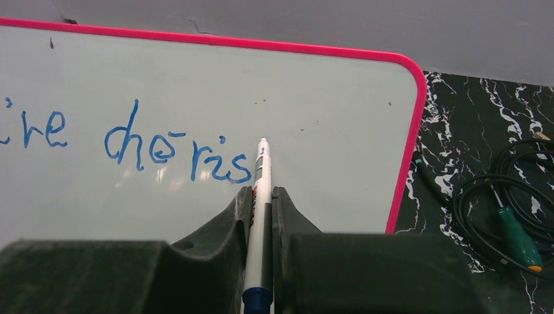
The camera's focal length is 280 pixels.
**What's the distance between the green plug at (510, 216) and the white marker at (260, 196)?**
15.8 in

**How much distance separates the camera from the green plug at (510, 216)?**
14.7 in

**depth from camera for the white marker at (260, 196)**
5.3 in

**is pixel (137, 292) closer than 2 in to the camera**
yes

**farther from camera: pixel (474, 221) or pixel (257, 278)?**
pixel (474, 221)

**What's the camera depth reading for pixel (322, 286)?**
1.2 in

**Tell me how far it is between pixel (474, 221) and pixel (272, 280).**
16.3 in

